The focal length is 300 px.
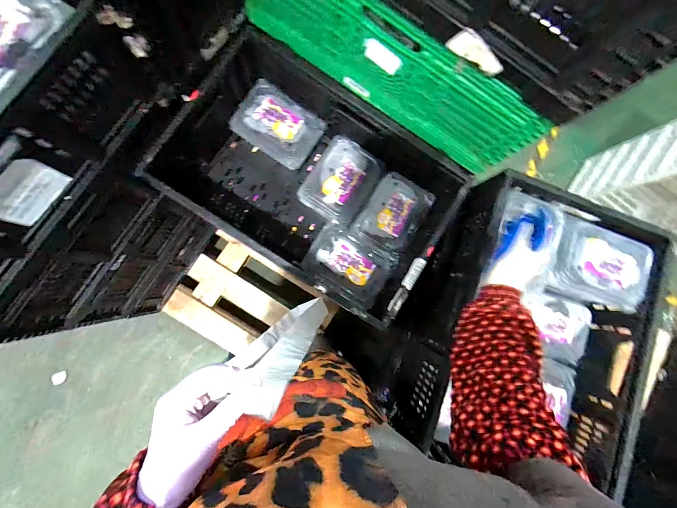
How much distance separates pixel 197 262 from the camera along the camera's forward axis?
1.261 metres

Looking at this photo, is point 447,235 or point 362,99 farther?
point 447,235

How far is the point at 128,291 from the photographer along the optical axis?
3.058 feet

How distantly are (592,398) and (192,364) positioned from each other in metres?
1.436

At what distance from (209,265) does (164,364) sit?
536 mm

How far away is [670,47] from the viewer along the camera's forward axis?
305 mm

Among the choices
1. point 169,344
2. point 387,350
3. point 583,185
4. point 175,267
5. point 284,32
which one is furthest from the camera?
point 583,185

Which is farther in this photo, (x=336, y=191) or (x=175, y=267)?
(x=175, y=267)

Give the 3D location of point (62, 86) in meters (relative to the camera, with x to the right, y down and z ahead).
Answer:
(-0.400, -0.242, 0.438)

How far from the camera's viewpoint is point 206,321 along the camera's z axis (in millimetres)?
1195

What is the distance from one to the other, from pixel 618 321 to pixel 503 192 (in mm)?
428

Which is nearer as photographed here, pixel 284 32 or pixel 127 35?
pixel 127 35

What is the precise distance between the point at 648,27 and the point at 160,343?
1.683m

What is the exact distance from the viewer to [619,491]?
57.2 centimetres

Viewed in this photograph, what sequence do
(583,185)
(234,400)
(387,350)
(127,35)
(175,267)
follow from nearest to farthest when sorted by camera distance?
1. (234,400)
2. (127,35)
3. (387,350)
4. (175,267)
5. (583,185)

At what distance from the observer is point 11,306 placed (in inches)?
22.18

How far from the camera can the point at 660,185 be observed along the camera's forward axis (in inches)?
61.44

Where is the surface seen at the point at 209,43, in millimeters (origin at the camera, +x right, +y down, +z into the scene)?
(-260, -424, 610)

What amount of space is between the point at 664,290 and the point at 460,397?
2.285m

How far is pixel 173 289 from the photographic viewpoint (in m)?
1.241

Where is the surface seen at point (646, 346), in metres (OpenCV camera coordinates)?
(0.650, 0.196, 0.637)

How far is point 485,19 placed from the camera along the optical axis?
1.278 ft

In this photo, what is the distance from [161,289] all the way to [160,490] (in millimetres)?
1007
